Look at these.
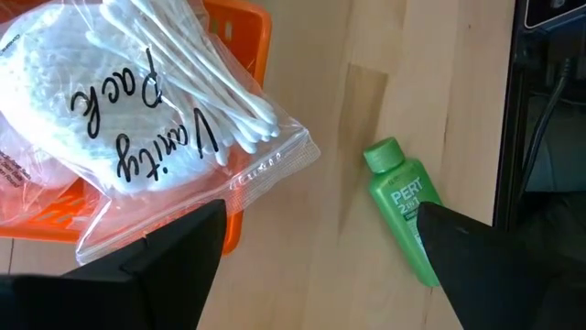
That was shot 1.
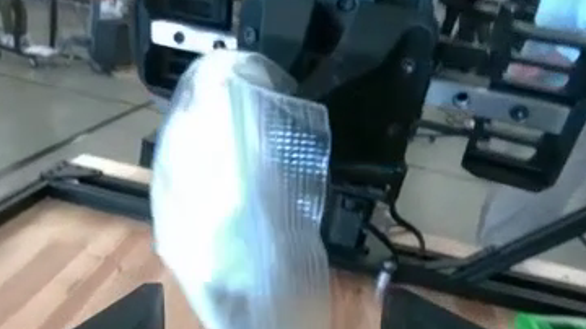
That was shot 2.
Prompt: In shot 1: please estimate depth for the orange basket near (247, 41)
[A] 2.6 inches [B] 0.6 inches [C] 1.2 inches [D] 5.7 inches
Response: [D]

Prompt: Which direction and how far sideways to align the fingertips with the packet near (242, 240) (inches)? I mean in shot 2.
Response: Left 0.3 inches

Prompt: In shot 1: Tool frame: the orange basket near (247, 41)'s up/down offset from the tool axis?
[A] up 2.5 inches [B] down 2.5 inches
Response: [A]

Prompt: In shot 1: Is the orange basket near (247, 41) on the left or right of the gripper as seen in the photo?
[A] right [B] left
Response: [B]

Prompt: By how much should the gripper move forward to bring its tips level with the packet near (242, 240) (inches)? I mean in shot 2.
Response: 0.6 inches

